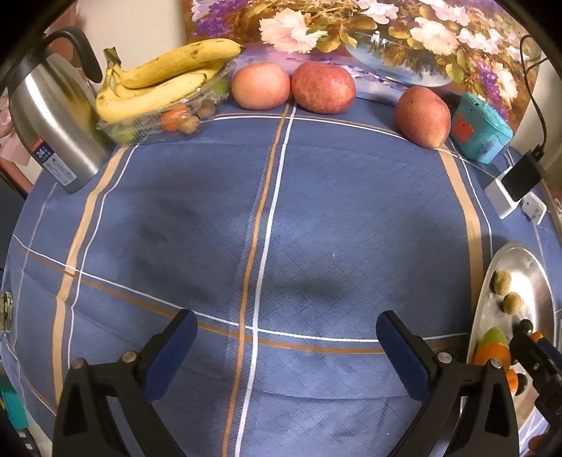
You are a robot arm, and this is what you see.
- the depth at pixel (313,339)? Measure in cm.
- approx. 13.6 centimetres
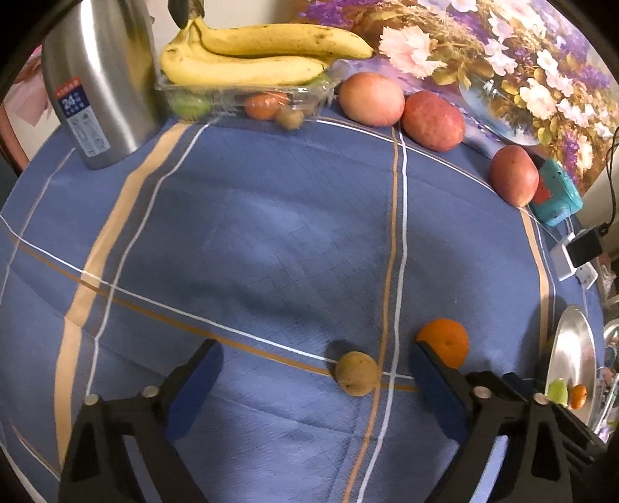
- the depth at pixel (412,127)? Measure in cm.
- approx. 22.6 centimetres
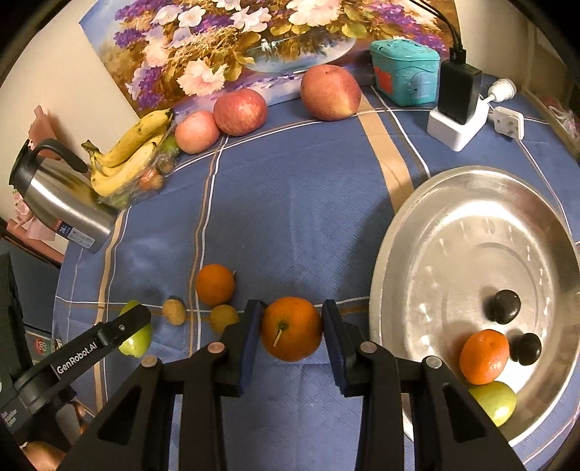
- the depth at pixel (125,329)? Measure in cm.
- approx. 12.9 centimetres
